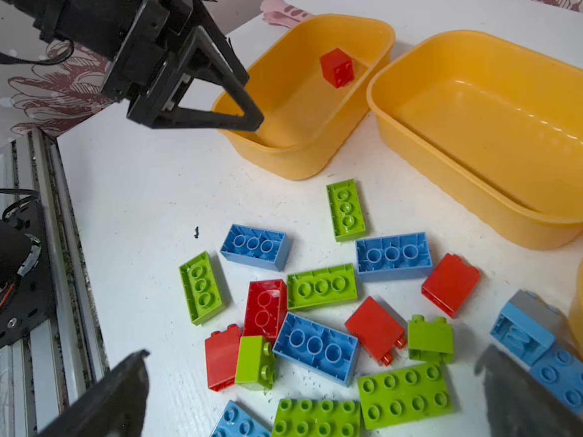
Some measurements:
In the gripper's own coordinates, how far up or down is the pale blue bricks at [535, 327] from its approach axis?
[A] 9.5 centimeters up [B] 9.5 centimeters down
[B] 9.5 centimeters down
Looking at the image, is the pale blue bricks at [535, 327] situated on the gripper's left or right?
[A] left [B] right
[B] right
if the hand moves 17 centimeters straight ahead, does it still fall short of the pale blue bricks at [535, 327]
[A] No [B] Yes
[A] No
